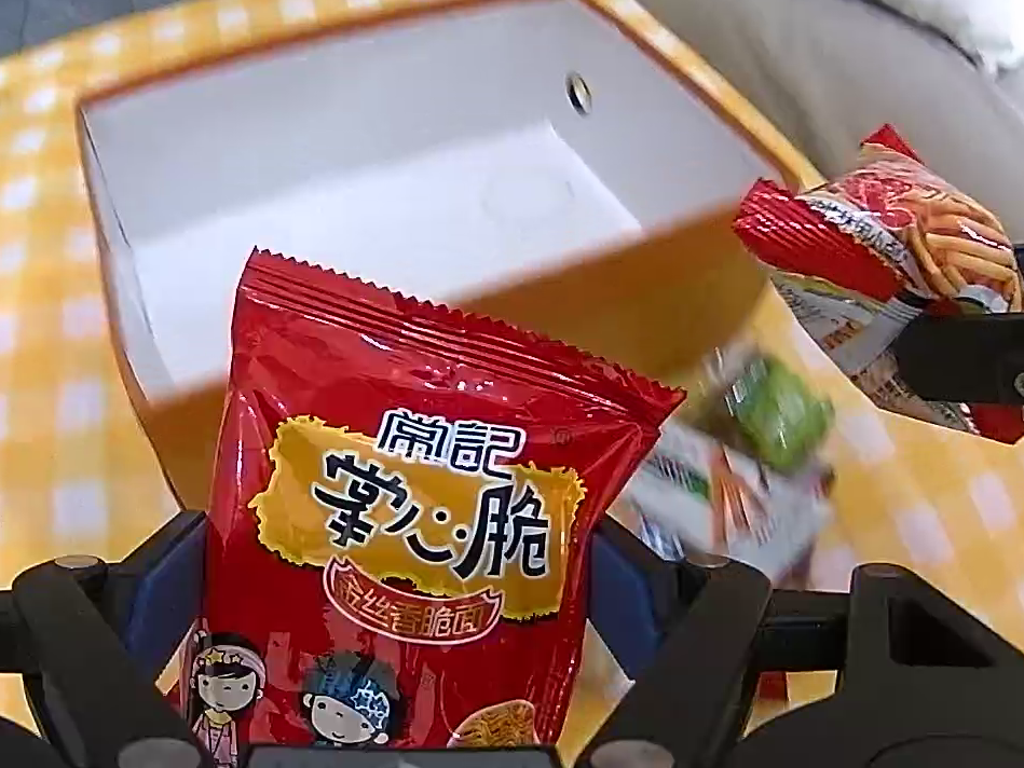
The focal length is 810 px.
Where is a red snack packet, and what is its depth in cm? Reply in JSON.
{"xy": [422, 468], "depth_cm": 13.4}
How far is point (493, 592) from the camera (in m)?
0.130
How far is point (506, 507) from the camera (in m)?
0.133
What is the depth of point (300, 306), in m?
0.142
